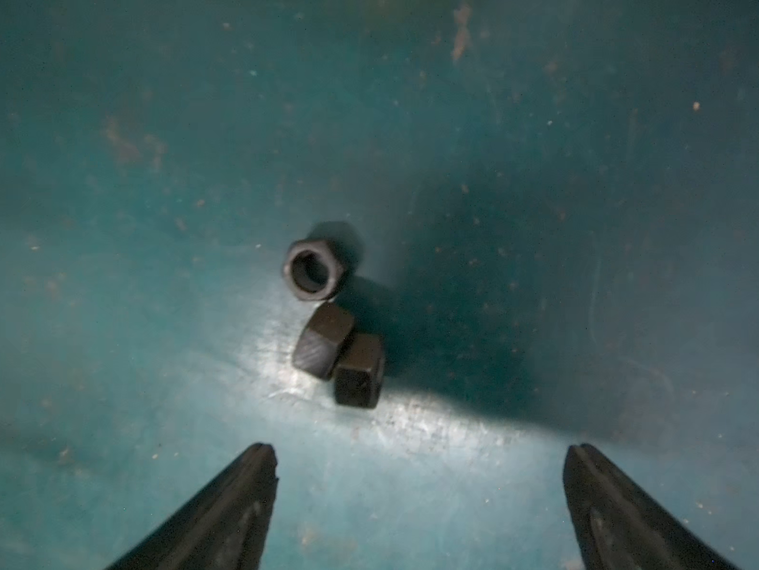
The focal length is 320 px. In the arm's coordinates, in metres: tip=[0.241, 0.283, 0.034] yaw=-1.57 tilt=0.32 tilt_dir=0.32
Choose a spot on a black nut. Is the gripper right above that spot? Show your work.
Black nut: at (313, 268)
Going straight down, the gripper lands at: (419, 424)
Gap right in the image ≈ -0.035 m
Gap up in the image ≈ 0.052 m
Image right, in the arm's axes = (cos(yaw), sin(yaw)) = (cos(-1.57), sin(-1.57)) = (0.001, -1.000)
Image up, in the arm's axes = (-sin(yaw), cos(yaw)) = (1.000, 0.001)
Move = gap right × image right + gap up × image up = -0.035 × (0.001, -1.000) + 0.052 × (1.000, 0.001) = (0.052, 0.035) m
Target = tip + move = (0.241, 0.283) + (0.052, 0.035) = (0.293, 0.318) m
Length of the move = √(0.052² + 0.035²) = 0.063 m
Lined up (within 0.02 m)? 0.063 ≥ 0.02, so no
